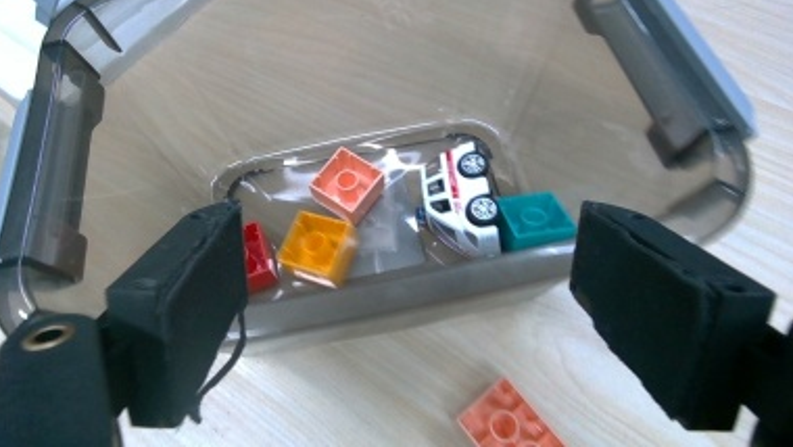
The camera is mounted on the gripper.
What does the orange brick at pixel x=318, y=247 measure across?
about 39 millimeters
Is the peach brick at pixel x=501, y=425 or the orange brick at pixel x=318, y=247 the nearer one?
the peach brick
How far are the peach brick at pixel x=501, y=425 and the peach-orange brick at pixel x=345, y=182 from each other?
about 149 millimeters
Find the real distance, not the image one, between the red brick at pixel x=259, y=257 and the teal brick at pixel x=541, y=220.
about 152 millimeters
